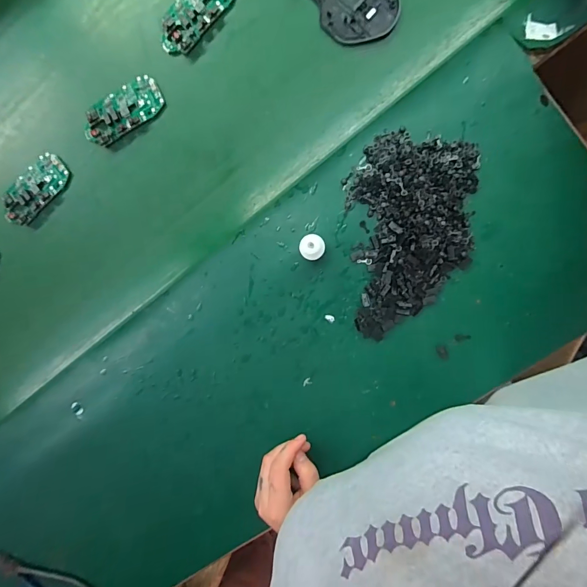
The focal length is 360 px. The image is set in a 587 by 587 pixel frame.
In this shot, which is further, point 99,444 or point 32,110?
point 99,444

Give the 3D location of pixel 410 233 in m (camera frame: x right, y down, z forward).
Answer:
(0.114, -0.058, 0.358)

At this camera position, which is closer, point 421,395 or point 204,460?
point 421,395

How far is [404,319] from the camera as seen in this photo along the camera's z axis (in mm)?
384

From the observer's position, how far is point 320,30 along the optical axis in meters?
0.375

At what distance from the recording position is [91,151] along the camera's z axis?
0.412 meters

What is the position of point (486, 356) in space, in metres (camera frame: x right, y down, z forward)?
(0.199, 0.066, 0.377)

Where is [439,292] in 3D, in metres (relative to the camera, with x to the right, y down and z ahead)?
(0.152, 0.000, 0.379)

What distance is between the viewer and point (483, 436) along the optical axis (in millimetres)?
254

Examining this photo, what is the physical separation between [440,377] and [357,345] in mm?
93

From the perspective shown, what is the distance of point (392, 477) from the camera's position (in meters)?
0.276

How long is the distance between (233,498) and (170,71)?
500mm

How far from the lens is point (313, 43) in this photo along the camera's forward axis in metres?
0.377

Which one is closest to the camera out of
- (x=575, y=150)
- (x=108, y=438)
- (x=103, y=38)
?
(x=575, y=150)

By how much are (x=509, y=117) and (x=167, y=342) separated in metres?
0.428

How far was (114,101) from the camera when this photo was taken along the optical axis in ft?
1.304

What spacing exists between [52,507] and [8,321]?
26.4 cm

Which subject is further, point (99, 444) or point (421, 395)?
point (99, 444)

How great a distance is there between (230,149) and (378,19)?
0.195 m

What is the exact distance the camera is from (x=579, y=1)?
1.108 ft

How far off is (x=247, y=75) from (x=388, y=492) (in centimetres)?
42.2

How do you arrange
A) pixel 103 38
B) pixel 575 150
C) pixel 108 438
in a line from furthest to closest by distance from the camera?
pixel 108 438 > pixel 103 38 > pixel 575 150

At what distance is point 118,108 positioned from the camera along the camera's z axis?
0.396m
